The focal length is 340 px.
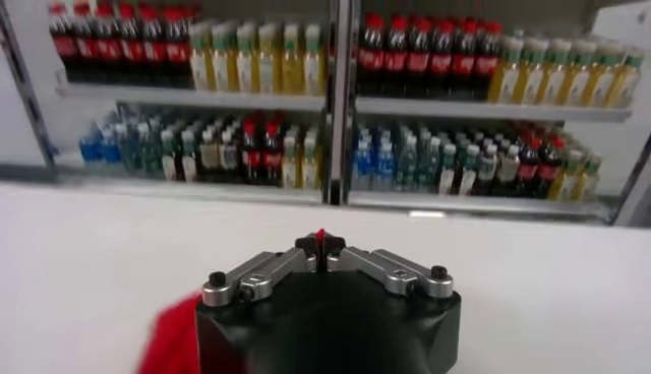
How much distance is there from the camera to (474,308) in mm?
231

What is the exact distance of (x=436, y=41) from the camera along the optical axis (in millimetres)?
1025

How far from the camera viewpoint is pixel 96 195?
0.342 m

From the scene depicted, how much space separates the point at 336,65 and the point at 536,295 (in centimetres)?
81.8

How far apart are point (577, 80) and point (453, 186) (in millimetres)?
495

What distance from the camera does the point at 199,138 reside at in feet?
3.968

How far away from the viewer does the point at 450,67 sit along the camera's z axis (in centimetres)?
105.5

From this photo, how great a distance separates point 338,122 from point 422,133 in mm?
366

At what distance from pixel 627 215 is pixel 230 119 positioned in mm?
1428

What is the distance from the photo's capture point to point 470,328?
8.53 inches

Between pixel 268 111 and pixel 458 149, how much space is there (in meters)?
0.727

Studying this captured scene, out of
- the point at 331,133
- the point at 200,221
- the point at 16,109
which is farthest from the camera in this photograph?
the point at 16,109

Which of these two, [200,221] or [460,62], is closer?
[200,221]

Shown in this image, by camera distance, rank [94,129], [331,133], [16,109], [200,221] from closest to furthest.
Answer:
[200,221], [331,133], [94,129], [16,109]

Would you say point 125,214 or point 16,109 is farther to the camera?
point 16,109

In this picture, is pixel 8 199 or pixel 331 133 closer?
pixel 8 199

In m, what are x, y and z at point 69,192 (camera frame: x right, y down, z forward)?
(-0.269, 0.002, 0.346)

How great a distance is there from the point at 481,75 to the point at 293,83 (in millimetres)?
600

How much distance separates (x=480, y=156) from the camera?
115.1 centimetres

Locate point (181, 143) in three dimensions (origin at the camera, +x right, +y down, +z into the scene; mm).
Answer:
(-532, -170, 1212)

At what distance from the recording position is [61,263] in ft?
0.832

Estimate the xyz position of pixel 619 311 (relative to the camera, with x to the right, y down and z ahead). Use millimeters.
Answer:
(204, 85, 235)

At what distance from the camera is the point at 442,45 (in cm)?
102.7
